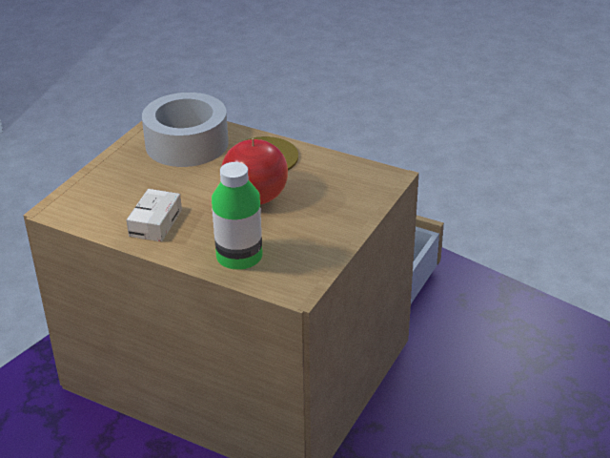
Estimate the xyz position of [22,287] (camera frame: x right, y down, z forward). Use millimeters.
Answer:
(-830, 172, 3029)

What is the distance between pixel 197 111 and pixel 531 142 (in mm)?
2429

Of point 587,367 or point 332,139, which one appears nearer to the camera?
point 587,367

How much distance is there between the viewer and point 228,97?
391.1 centimetres

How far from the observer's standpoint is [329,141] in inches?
143.75

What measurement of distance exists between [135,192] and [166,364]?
0.719ft

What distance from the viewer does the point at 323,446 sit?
4.195 ft

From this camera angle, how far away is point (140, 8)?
455.9 cm

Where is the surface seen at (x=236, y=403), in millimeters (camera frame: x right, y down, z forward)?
(-83, 211, 1253)

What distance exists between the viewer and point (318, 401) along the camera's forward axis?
3.990 ft

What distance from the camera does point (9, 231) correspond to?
325.1 centimetres

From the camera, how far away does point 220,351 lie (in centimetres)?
121.3

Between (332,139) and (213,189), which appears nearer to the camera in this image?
(213,189)

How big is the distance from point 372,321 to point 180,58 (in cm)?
302.3

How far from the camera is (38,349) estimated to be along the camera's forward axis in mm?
1491

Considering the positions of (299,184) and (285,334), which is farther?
(299,184)

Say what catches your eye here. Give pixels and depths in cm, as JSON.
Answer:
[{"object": "bottle", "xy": [236, 218], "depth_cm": 112.6}]

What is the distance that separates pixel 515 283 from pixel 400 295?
0.907 ft
